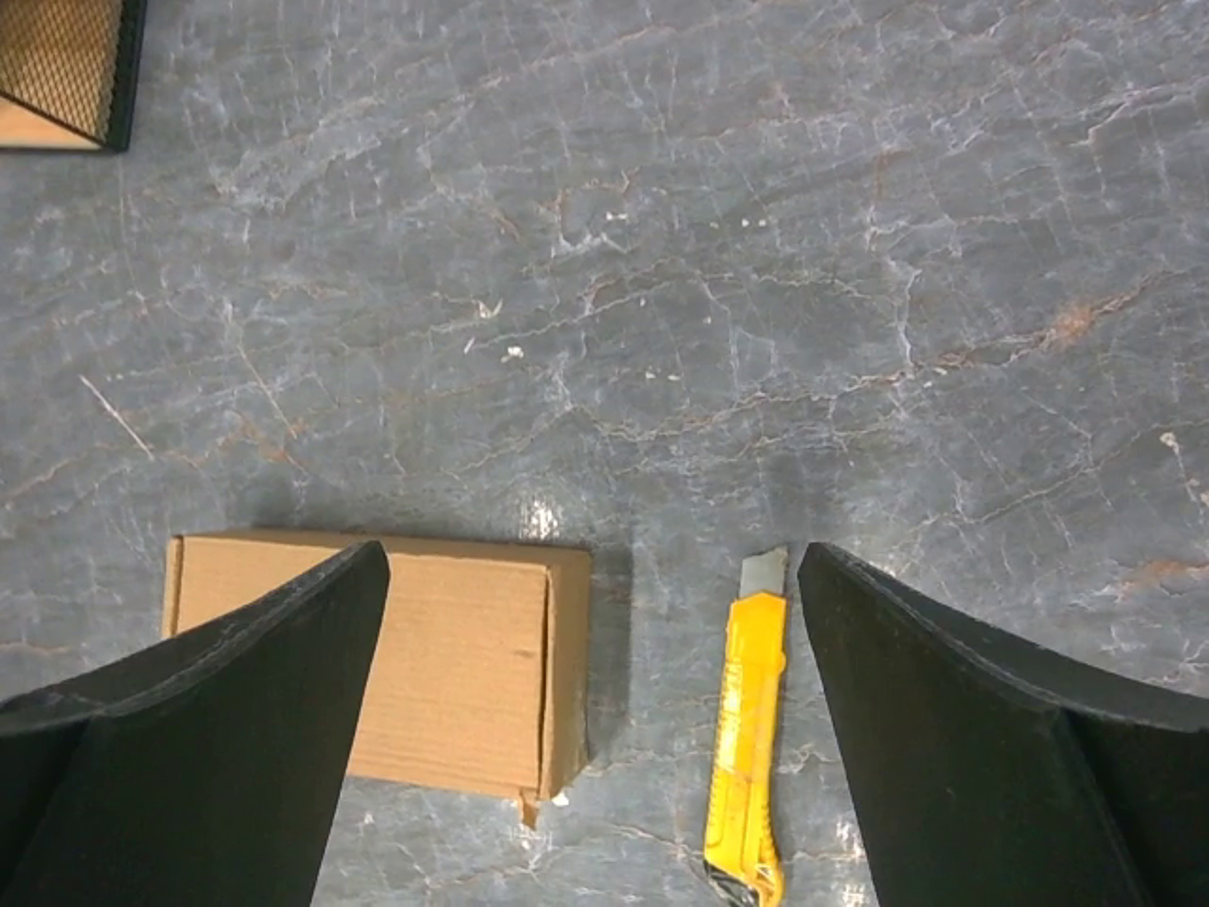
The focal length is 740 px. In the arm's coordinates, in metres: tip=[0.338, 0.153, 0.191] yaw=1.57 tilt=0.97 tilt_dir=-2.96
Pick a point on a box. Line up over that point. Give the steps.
Box: pixel (473, 707)
Spot straight below the gripper: (699, 533)
Offset right in the image ≈ -0.082 m
Offset up in the image ≈ -0.066 m
Image right, in the arm's axes = (cos(yaw), sin(yaw)) = (cos(1.57), sin(1.57)) = (0.001, 1.000)
Image up, in the arm's axes = (-sin(yaw), cos(yaw)) = (-1.000, 0.001)
Move = offset right × image right + offset up × image up = -0.082 × (0.001, 1.000) + (-0.066) × (-1.000, 0.001) = (0.066, -0.082) m
Goal = tip + move = (0.338, 0.153) + (0.066, -0.082) = (0.404, 0.071) m
Distance to move = √(0.066² + (-0.082)²) = 0.105 m
Lined up before moving (within 0.02 m)? 0.105 ≥ 0.02, so no
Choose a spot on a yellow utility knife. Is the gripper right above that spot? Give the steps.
Yellow utility knife: pixel (741, 849)
Spot straight below the gripper: (699, 533)
Offset right in the image ≈ 0.017 m
Offset up in the image ≈ -0.127 m
Image right, in the arm's axes = (cos(yaw), sin(yaw)) = (cos(1.57), sin(1.57)) = (0.001, 1.000)
Image up, in the arm's axes = (-sin(yaw), cos(yaw)) = (-1.000, 0.001)
Move = offset right × image right + offset up × image up = 0.017 × (0.001, 1.000) + (-0.127) × (-1.000, 0.001) = (0.127, 0.017) m
Goal = tip + move = (0.338, 0.153) + (0.127, 0.017) = (0.465, 0.170) m
Distance to move = √(0.127² + 0.017²) = 0.128 m
Lined up (within 0.02 m)? 0.128 ≥ 0.02, so no
